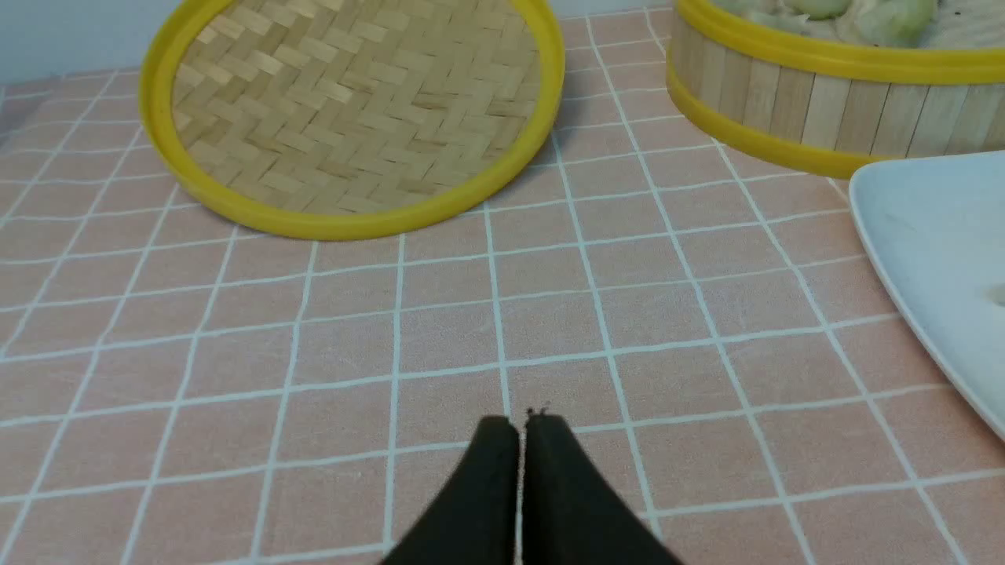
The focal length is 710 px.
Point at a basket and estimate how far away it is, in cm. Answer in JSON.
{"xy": [824, 107], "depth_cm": 37.6}
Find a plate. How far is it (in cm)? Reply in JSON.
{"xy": [935, 260], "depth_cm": 33.4}
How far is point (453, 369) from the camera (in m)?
0.31
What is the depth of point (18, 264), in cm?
39.2
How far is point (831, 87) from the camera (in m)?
0.37
